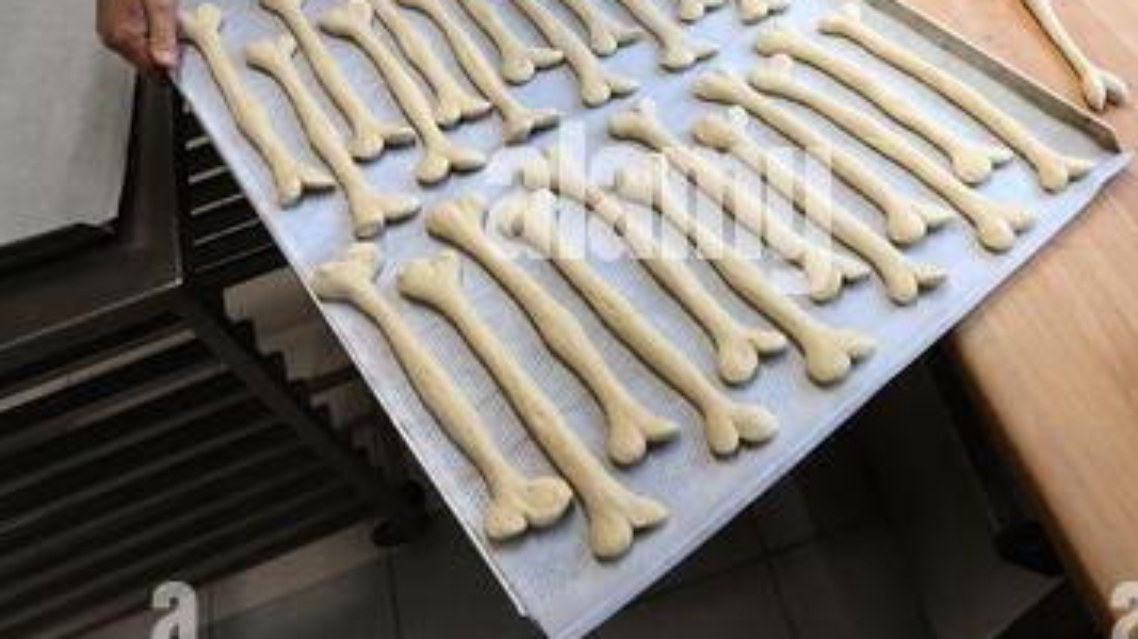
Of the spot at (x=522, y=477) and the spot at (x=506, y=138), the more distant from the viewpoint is the spot at (x=506, y=138).
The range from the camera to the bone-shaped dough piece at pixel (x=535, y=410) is 80 cm.
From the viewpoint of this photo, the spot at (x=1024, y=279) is 86 cm away.
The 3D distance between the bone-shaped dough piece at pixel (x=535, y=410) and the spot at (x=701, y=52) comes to 40 cm.
